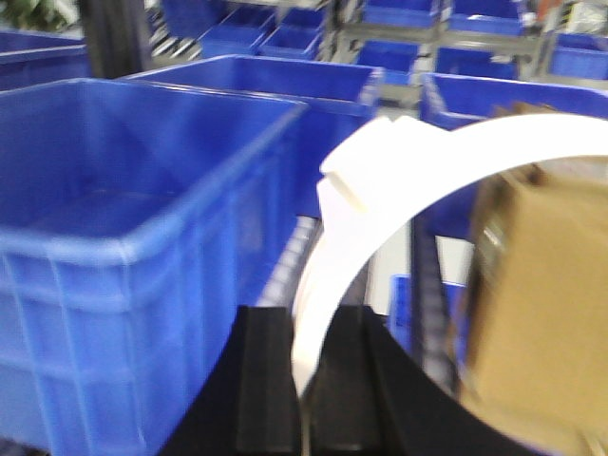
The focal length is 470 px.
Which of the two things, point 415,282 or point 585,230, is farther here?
point 415,282

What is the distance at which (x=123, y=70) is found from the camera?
92.1 centimetres

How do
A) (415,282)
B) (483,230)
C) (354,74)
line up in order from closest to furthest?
(483,230) < (415,282) < (354,74)

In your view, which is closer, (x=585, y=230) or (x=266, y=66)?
(x=585, y=230)

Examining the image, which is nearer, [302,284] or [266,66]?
[302,284]

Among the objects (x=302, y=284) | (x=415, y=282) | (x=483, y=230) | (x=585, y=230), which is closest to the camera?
(x=302, y=284)

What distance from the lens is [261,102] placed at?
1.967 ft

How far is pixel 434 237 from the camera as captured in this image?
0.646 metres

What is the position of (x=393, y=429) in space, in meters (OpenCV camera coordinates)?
(0.014, 0.033, 0.071)

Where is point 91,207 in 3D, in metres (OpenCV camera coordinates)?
(-0.288, -0.006, 0.650)

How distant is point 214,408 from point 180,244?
0.662 ft

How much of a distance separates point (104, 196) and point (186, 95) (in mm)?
197

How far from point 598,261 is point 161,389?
0.279 meters

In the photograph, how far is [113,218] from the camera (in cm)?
62.8

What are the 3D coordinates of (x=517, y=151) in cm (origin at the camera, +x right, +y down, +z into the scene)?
(4.8, -1.3, 10.5)

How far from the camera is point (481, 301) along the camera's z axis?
1.079 ft

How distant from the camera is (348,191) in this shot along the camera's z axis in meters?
0.116

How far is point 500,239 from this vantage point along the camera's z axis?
11.94 inches

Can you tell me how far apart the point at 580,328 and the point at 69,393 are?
0.311 m

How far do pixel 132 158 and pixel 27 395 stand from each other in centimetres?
45.6

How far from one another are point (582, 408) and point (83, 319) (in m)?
0.322

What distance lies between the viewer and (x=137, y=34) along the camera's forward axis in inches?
35.73

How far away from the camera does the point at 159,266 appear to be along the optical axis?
0.827 feet
